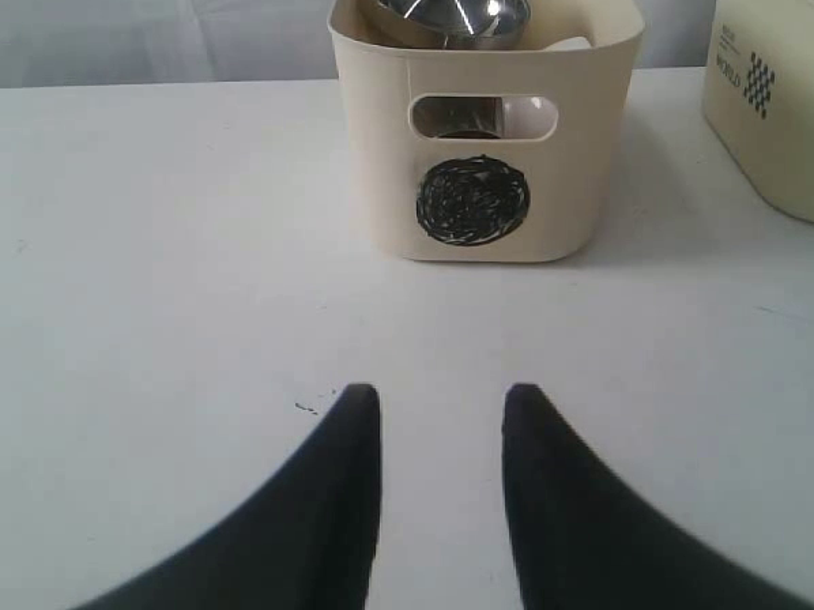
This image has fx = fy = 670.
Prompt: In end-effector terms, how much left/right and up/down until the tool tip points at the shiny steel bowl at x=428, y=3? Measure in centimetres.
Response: left by 0.5 centimeters / up by 7.0 centimeters

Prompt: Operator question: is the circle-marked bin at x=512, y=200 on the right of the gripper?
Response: yep

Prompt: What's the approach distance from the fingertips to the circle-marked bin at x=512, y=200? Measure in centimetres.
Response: about 26.4 centimeters

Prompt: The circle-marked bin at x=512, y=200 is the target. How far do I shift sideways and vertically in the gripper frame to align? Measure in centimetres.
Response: right by 4.3 centimeters / down by 3.3 centimeters

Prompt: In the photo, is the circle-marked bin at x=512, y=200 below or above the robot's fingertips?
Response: above

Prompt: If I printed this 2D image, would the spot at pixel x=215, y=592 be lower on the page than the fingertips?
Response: yep

